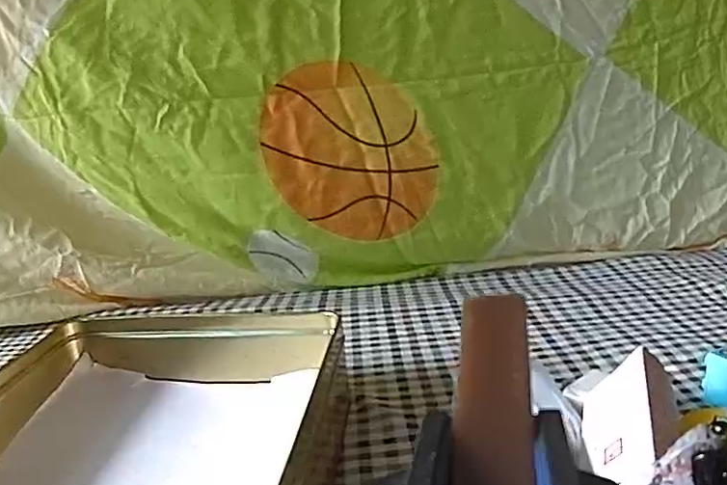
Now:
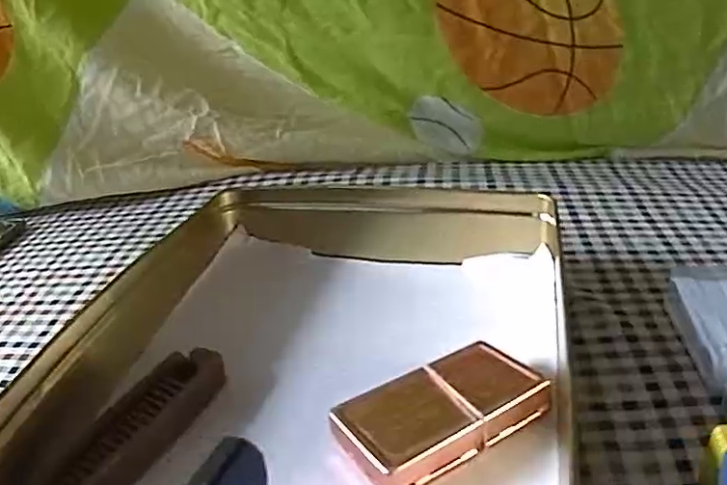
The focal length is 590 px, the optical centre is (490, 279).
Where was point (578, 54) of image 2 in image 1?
[395, 178]
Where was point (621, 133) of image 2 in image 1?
[447, 250]
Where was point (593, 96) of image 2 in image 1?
[414, 218]
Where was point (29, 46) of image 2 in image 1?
out of view
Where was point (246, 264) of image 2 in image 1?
[87, 387]
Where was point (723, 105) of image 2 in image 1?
[547, 210]
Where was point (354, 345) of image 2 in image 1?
[164, 455]
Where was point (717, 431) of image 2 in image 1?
out of view
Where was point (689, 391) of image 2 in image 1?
hidden
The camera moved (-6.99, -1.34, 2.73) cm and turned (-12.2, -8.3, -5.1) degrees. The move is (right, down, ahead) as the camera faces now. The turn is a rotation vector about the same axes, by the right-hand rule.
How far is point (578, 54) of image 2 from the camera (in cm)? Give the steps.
Match in image 1: (395, 178)
Lens distortion: too large to triangulate
Depth ≈ 45.3 cm
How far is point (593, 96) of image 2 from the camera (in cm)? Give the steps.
Match in image 1: (414, 218)
Lens distortion: too large to triangulate
Depth ≈ 47.4 cm
